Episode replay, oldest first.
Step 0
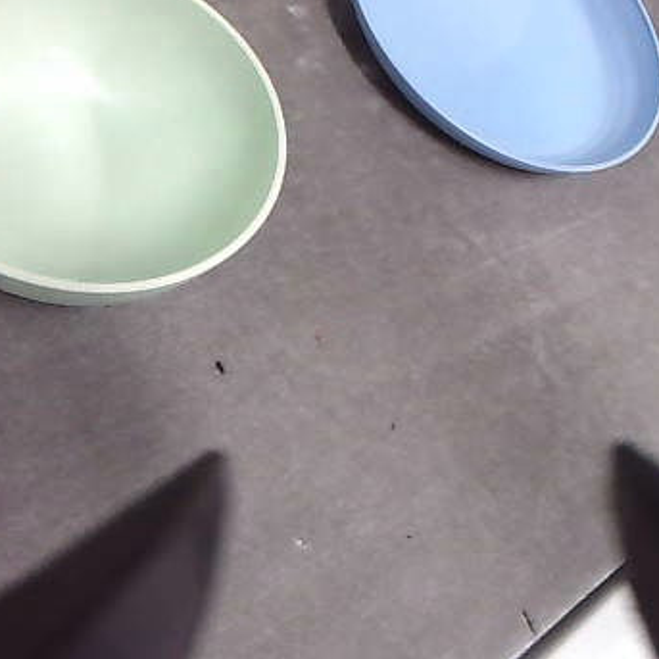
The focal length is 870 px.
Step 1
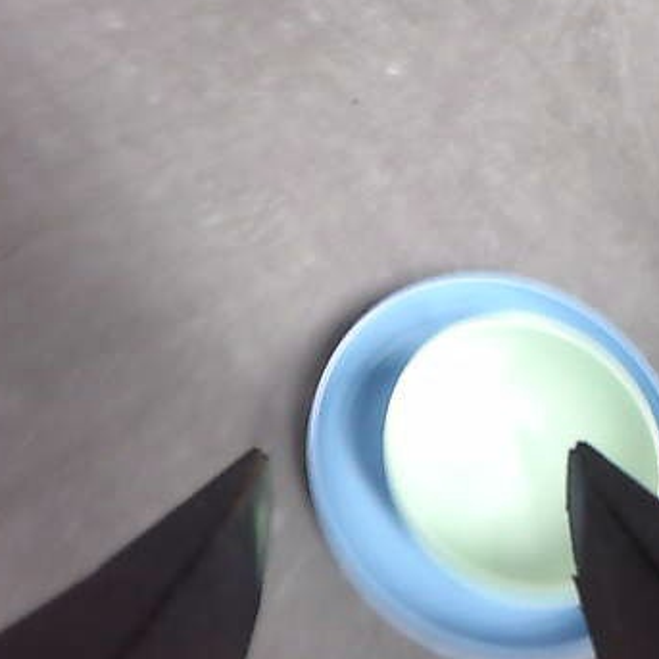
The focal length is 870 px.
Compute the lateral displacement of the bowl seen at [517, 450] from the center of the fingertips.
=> 5.0 centimeters to the right.
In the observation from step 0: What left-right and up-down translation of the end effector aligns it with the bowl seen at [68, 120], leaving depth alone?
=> 13.7 centimeters to the left and 0.4 centimeters up.
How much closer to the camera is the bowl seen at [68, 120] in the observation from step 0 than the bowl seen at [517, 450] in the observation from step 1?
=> 12.8 centimeters.
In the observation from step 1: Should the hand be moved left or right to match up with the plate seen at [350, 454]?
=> Left.
